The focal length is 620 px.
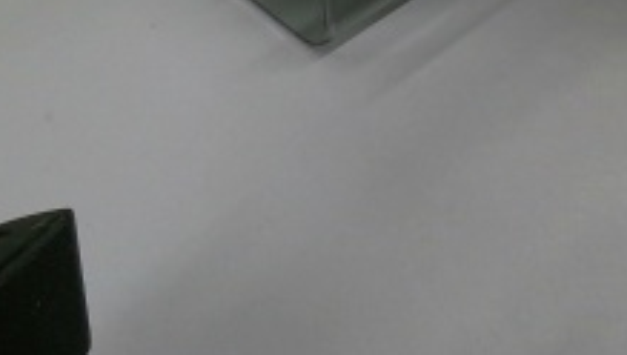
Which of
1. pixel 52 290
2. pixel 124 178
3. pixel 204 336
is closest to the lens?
pixel 52 290

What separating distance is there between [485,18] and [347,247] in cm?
9.7

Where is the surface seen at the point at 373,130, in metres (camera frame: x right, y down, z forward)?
(0.018, -0.014, 0.183)

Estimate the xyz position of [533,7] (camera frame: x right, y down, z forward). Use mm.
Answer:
(74, -57, 208)

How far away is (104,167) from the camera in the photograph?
18.3cm

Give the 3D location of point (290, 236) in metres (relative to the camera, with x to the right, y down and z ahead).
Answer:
(-0.006, 0.016, 0.165)

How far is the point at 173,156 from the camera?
0.602 feet

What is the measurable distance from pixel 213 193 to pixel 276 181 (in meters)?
0.02

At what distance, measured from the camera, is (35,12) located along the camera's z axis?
8.87 inches

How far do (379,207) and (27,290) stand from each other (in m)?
0.10

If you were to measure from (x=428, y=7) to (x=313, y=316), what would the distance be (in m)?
0.12

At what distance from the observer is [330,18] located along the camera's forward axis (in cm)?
18.8

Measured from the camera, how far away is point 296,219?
6.59 inches

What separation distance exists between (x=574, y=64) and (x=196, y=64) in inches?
4.70

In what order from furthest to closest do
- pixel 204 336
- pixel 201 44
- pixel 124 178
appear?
pixel 201 44 > pixel 124 178 > pixel 204 336

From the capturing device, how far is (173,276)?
16.0 centimetres

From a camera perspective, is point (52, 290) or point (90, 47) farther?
point (90, 47)

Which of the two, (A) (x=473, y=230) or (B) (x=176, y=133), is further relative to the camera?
(B) (x=176, y=133)

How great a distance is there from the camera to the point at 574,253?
155 millimetres

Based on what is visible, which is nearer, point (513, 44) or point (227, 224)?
point (227, 224)

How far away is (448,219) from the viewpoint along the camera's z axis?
0.537 feet

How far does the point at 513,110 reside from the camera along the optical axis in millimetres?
183
